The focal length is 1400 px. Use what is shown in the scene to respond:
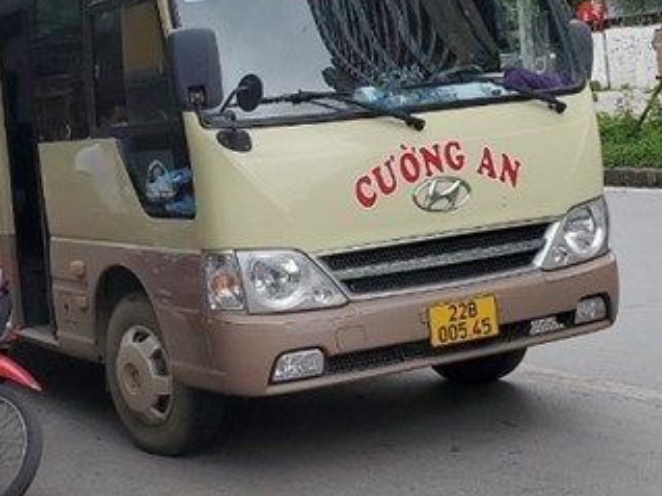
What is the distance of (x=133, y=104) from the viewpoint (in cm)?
640

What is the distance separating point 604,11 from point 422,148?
58.0 m

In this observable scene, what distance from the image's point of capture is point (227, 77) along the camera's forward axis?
5873mm

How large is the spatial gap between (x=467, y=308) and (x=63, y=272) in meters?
2.40

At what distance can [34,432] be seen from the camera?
5709 mm

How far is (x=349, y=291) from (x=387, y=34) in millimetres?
1205

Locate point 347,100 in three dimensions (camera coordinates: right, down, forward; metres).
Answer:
(0.07, -0.63, 5.96)

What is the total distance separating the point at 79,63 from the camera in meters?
6.99

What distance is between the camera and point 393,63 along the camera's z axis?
6173 mm

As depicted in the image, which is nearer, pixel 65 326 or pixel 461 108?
pixel 461 108

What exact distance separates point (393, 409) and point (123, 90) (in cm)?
206

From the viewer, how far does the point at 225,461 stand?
636 centimetres

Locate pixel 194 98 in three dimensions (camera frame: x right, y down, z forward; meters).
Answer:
(-0.57, -0.62, 5.75)

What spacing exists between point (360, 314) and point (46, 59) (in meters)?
2.69

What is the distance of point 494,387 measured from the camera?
727cm

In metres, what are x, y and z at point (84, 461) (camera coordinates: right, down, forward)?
(-1.17, 1.01, 6.65)

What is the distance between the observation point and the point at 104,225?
678 centimetres

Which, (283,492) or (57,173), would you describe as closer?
(283,492)

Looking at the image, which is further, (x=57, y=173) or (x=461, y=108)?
(x=57, y=173)

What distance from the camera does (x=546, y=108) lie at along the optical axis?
6.37m

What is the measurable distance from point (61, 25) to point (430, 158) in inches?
93.4
